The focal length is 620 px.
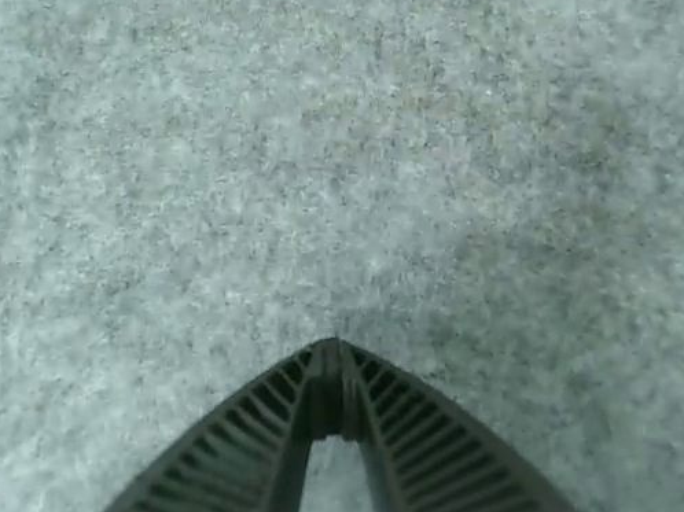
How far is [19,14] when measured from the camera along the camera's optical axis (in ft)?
0.630

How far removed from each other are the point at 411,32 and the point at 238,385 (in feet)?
0.362

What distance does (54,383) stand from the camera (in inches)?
6.24

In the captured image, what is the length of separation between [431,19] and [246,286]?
94 mm

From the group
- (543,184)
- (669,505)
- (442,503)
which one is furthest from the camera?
(543,184)

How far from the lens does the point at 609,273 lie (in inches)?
6.15

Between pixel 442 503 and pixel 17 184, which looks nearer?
pixel 442 503

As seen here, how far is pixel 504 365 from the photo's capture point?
152 millimetres

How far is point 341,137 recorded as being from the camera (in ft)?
0.566

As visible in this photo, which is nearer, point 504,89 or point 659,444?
point 659,444

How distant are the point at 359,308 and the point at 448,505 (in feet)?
0.260

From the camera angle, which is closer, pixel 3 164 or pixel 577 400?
pixel 577 400

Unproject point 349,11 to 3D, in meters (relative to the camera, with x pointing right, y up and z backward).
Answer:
(0.002, 0.073, -0.184)

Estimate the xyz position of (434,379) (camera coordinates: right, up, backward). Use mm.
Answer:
(23, -31, -153)

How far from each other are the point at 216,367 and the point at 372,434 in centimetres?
6.6

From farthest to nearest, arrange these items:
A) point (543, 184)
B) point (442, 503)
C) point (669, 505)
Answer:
1. point (543, 184)
2. point (669, 505)
3. point (442, 503)

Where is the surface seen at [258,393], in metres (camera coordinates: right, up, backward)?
(-0.015, -0.025, -0.114)

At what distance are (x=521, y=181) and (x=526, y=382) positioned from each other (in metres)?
0.053

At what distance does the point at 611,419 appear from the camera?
0.480 feet

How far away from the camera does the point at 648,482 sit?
0.142m

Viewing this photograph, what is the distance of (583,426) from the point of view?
0.147 meters

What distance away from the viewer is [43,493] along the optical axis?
0.151m

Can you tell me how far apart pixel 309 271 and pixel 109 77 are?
0.083m
